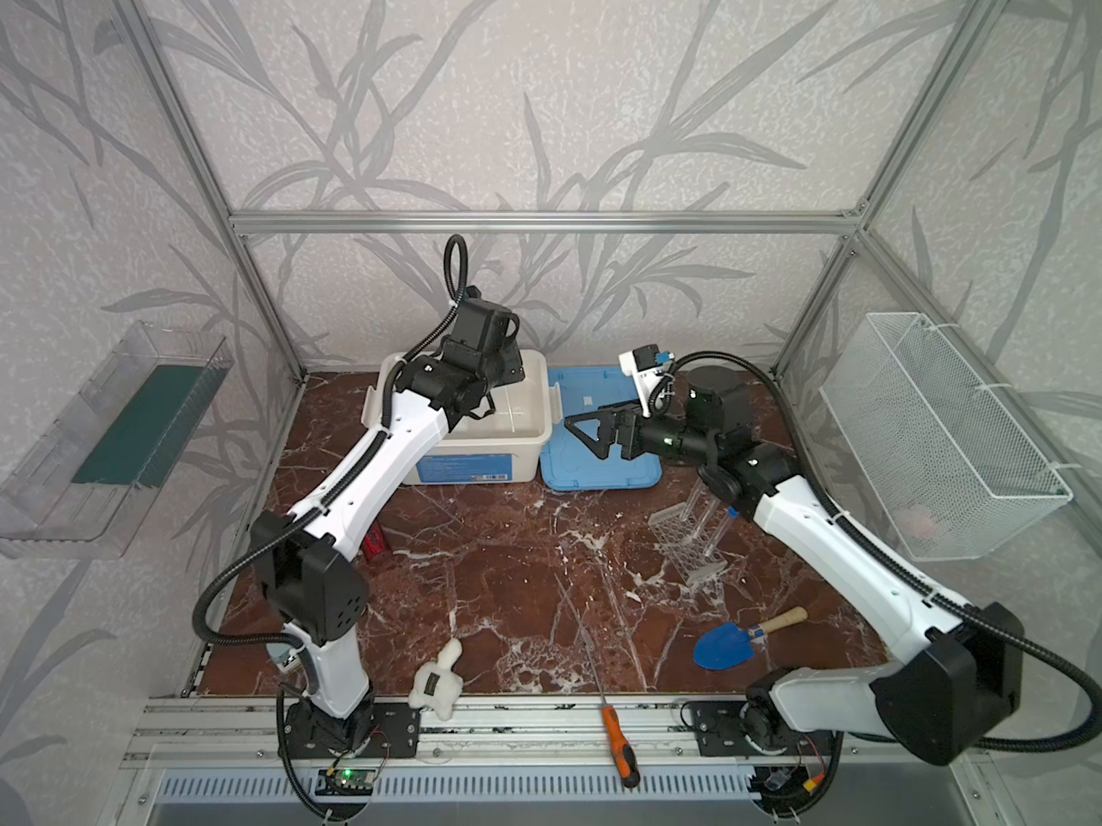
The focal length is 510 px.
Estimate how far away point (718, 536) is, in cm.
87.0
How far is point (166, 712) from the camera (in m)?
0.780
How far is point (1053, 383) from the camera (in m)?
0.652
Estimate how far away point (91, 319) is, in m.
0.682
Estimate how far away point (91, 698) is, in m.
0.686
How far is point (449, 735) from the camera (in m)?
0.763
